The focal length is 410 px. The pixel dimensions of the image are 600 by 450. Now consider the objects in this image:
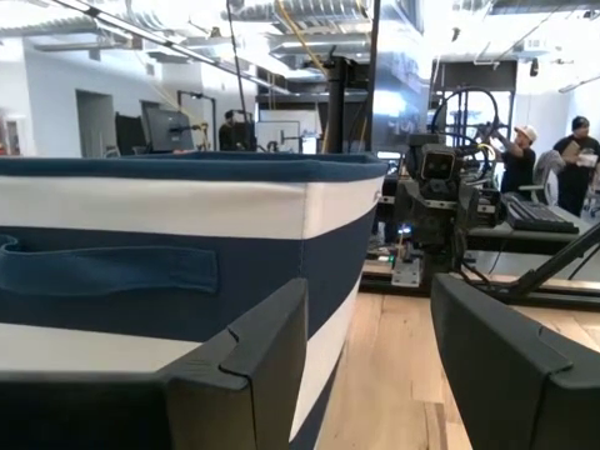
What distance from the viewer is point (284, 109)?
17.683 ft

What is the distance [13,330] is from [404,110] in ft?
4.656

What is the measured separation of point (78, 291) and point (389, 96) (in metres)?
1.238

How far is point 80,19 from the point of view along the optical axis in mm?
5110

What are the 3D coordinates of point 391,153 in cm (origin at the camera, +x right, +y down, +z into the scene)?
(30.5, -23.7, 131.8)

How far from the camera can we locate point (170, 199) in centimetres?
21.1

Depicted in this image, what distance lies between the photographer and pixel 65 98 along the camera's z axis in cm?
547.3

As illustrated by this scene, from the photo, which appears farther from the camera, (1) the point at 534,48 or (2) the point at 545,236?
(1) the point at 534,48

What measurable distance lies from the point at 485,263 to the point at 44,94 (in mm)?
5933

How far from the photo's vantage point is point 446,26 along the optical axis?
4.960 meters

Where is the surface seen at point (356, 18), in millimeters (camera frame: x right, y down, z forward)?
(730, -2630, 5108)

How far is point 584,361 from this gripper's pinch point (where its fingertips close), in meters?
0.055

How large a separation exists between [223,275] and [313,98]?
17.401 ft

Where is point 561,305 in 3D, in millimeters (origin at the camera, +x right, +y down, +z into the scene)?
(467, 144, 680)

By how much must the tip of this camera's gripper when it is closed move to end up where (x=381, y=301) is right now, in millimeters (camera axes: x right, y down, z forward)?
(123, 112, 579)

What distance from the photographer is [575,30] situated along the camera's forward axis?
4.917 meters

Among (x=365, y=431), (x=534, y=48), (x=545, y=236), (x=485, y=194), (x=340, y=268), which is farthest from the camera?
(x=534, y=48)

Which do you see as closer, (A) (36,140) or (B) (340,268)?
(B) (340,268)

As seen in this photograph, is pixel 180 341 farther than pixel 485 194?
No

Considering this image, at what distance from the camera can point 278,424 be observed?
7.6 centimetres

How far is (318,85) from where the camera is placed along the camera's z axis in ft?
18.121

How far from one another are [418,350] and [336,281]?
0.303 metres

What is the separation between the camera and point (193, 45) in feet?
18.520

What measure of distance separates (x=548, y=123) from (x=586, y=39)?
1.103m

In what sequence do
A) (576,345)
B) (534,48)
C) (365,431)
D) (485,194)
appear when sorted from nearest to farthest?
(576,345) → (365,431) → (485,194) → (534,48)

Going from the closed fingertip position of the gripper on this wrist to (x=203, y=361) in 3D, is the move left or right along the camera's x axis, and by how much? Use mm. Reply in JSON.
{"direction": "left", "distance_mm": 34}

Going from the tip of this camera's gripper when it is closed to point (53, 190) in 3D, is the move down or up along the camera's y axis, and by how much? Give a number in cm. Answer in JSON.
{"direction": "up", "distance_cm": 3.9}
